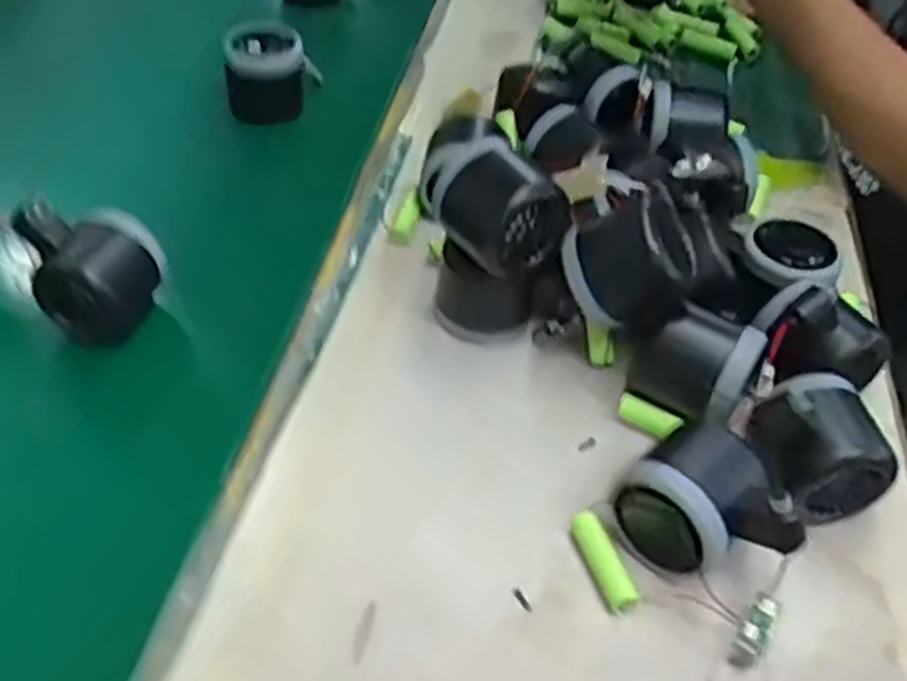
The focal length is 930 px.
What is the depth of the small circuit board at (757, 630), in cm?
40.5
